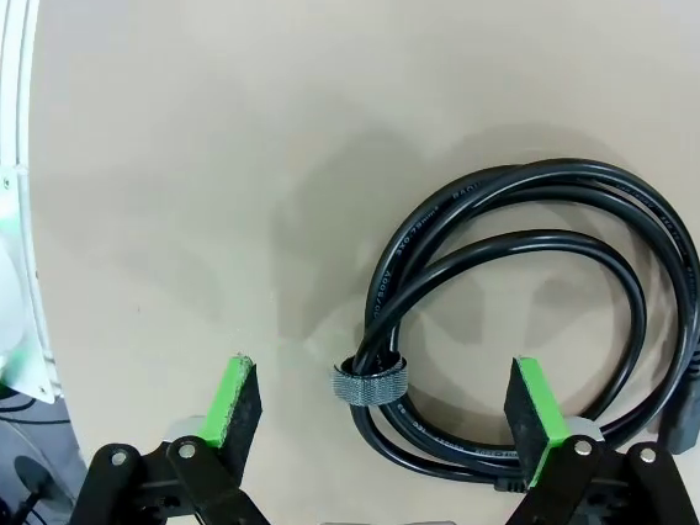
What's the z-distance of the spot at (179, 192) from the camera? It's 14.7cm away.
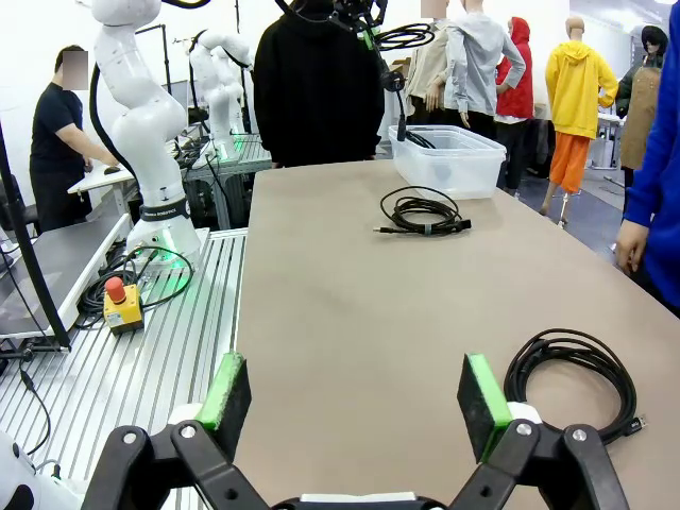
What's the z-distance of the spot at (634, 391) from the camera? It's 28.8cm away.
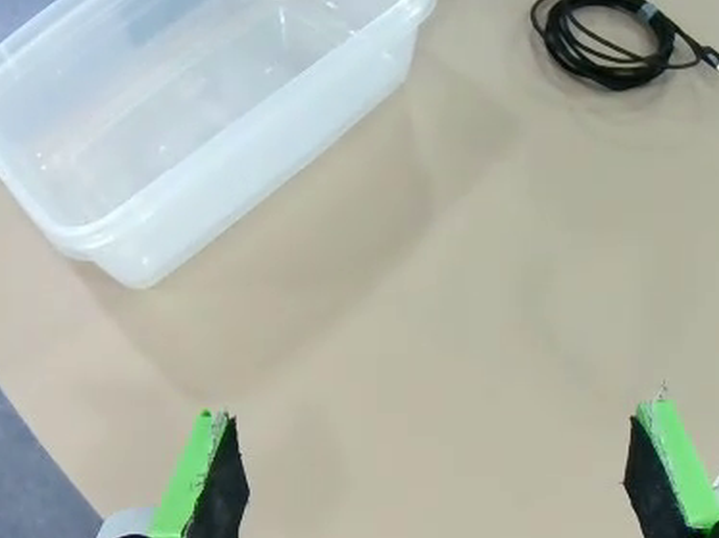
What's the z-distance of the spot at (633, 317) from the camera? It's 47.1cm away.
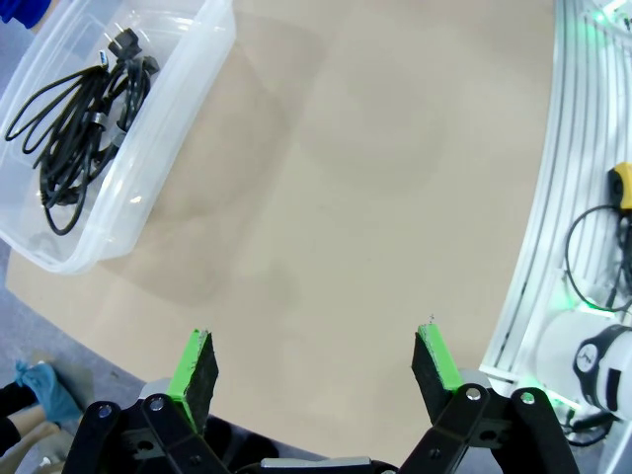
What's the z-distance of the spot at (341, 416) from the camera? It's 34.1cm away.
